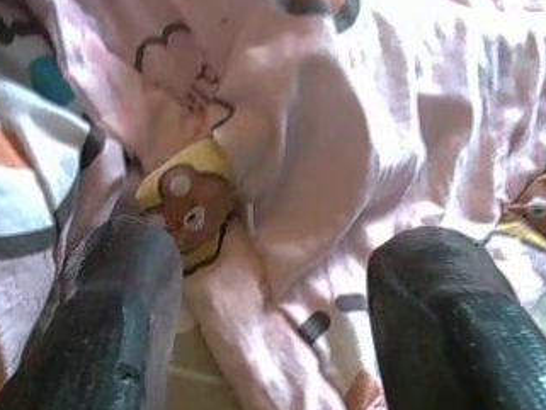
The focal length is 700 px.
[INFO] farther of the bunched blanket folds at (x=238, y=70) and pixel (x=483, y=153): pixel (x=483, y=153)
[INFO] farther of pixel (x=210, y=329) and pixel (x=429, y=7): pixel (x=429, y=7)
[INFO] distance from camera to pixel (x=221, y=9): 35.6 cm
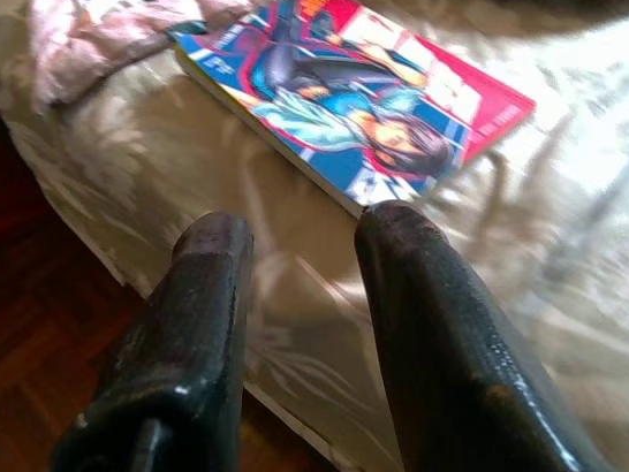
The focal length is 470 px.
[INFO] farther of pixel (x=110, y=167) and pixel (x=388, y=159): pixel (x=110, y=167)
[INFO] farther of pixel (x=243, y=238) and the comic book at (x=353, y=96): the comic book at (x=353, y=96)
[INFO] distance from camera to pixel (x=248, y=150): 28.5 cm
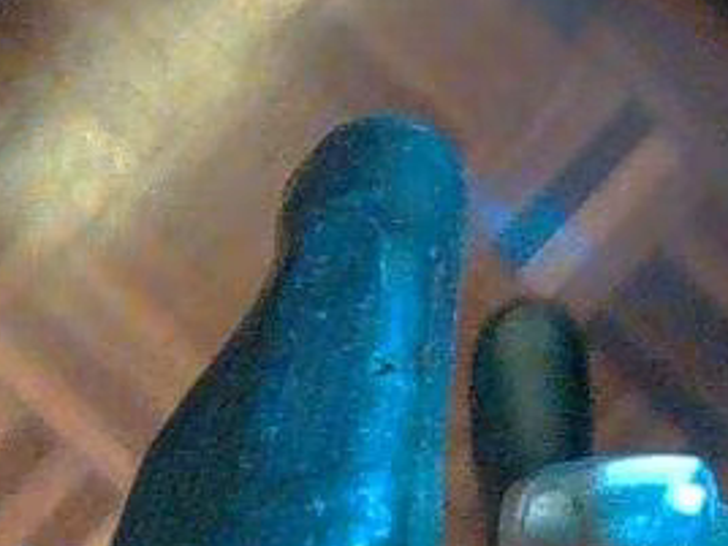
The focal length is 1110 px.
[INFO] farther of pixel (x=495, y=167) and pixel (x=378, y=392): pixel (x=495, y=167)
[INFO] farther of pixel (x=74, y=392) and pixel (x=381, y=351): pixel (x=74, y=392)
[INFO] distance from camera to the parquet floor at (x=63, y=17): 65.1 cm
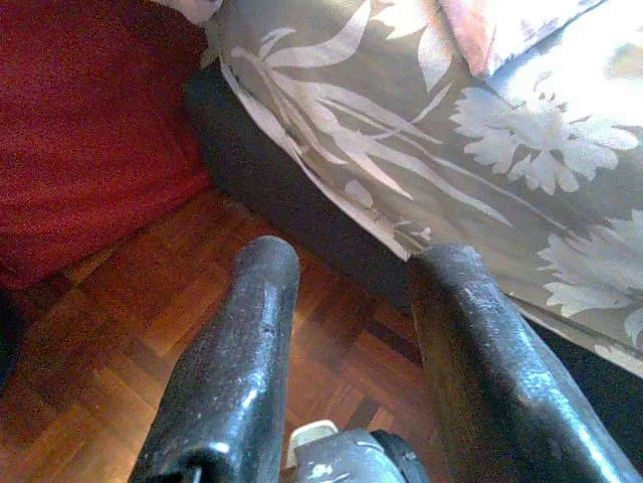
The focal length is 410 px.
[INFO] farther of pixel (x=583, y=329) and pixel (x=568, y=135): pixel (x=583, y=329)
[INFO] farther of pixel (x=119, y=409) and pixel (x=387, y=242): pixel (x=119, y=409)
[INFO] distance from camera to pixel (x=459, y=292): 7.5 cm
